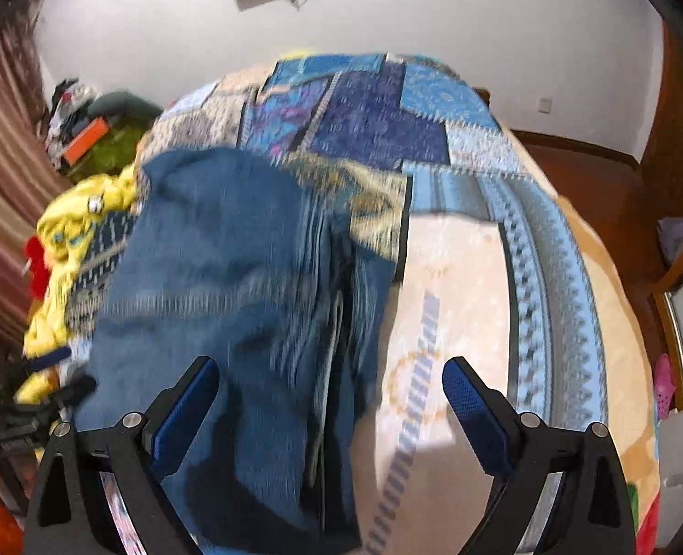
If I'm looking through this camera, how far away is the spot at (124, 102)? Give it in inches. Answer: about 38.3 inches
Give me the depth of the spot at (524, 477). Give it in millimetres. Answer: about 43 millimetres
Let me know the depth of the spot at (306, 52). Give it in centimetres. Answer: about 102.6 centimetres
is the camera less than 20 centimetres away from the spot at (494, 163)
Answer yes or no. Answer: no
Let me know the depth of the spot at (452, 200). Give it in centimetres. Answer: about 28.5 centimetres
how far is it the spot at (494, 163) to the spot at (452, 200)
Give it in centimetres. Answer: about 16.1 centimetres
